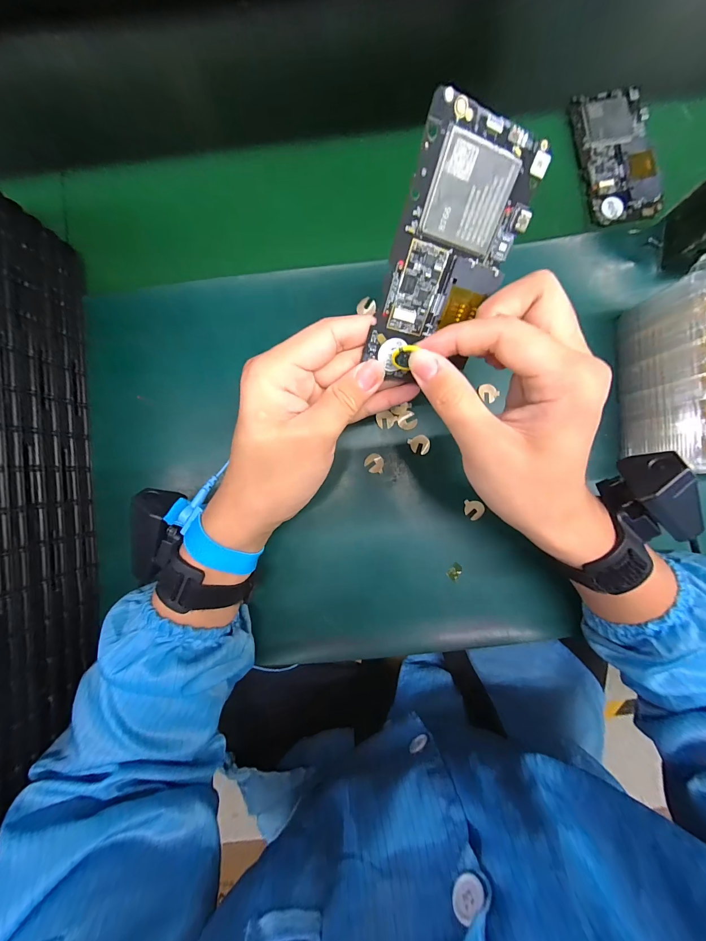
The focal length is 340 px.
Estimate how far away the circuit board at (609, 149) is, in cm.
31.7
